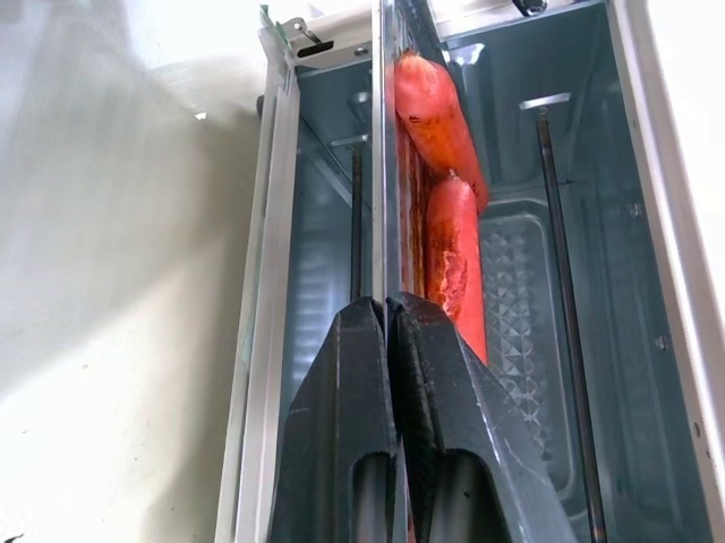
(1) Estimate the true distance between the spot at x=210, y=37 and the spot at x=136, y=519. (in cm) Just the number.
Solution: 29.9
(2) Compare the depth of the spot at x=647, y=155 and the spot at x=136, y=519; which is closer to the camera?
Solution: spot at x=647, y=155
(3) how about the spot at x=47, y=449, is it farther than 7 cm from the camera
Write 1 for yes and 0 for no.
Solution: 1
